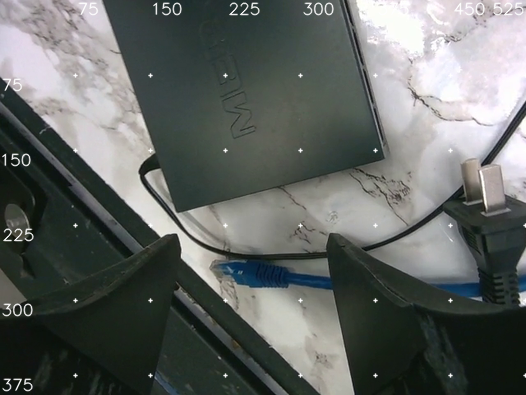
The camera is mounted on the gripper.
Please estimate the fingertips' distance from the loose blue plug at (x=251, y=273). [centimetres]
About 2.4 cm.
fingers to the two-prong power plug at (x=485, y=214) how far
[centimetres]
About 9.1 cm straight-line.
